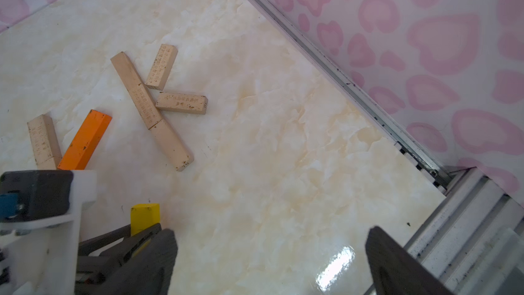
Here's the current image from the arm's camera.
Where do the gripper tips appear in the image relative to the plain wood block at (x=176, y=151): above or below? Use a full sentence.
The gripper tips appear below the plain wood block at (x=176, y=151) in the image.
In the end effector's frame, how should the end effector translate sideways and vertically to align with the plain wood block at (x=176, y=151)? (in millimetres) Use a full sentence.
In the tool frame, pointing the fingers straight at the plain wood block at (x=176, y=151) calls for a shift of 134 mm to the left and 82 mm down.
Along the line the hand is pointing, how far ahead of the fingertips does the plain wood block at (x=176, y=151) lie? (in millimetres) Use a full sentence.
Moving straight along its axis, the tool tip reaches the level of the plain wood block at (x=176, y=151) after 187 mm.
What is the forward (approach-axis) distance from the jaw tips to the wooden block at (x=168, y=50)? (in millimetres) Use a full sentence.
Ignoring sideways offset, the wooden block at (x=168, y=50) is ahead of the fingertips along the gripper's axis by 306 mm.
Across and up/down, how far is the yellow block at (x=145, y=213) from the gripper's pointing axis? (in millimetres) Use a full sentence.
In gripper coordinates, pointing the fingers straight at the yellow block at (x=145, y=213) calls for a shift of 149 mm to the left and 116 mm down.
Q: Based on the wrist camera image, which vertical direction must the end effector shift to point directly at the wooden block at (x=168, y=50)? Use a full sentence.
In the wrist camera image, pointing straight at the wooden block at (x=168, y=50) requires the gripper to move up.
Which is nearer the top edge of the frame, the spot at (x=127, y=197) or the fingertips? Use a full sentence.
The spot at (x=127, y=197) is nearer the top of the frame than the fingertips.
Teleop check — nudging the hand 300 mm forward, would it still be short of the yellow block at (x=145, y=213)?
No
